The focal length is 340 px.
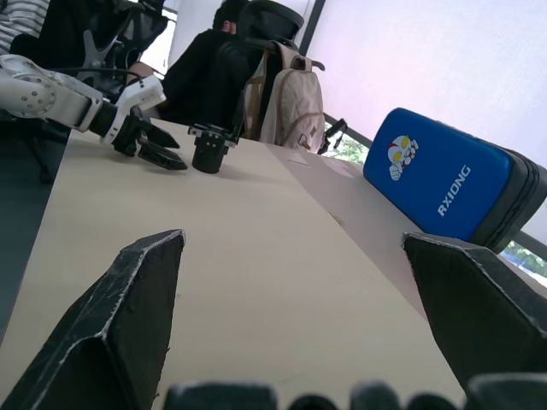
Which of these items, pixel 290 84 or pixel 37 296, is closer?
pixel 37 296

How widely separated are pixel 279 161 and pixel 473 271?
2.124 feet

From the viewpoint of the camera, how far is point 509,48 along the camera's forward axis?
33.69 inches

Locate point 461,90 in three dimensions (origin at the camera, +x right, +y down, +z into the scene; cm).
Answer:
(52.5, -32.0, 95.2)

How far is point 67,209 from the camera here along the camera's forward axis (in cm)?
33.4

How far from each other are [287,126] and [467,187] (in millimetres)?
691

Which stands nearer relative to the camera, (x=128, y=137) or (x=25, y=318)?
(x=25, y=318)

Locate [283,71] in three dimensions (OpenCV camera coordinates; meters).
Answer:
(0.022, -0.440, 1.119)

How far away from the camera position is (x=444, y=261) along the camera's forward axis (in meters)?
0.083

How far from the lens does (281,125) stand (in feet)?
3.795

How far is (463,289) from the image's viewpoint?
76mm

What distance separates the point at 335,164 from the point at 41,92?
2.038 ft

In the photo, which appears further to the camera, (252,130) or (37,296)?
(252,130)

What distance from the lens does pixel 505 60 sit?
86.2cm

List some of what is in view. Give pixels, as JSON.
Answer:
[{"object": "seated person", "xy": [214, 65]}]

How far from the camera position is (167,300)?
89mm

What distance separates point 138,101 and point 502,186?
56.0 cm

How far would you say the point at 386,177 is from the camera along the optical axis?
744mm
